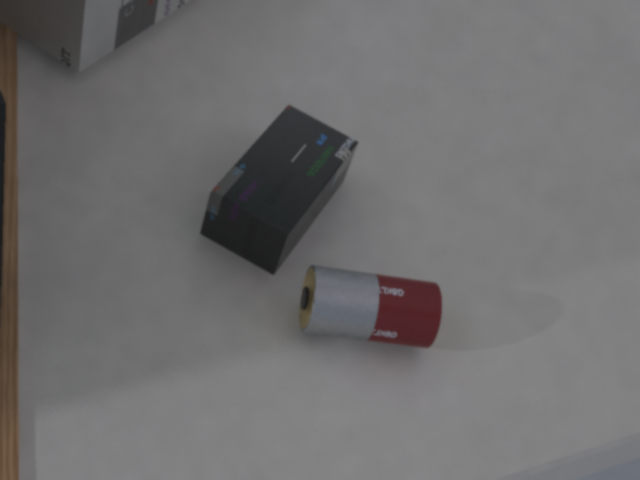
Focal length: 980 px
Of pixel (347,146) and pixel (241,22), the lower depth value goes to pixel (347,146).
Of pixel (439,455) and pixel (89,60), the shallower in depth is pixel (439,455).
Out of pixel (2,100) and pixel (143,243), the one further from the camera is pixel (143,243).
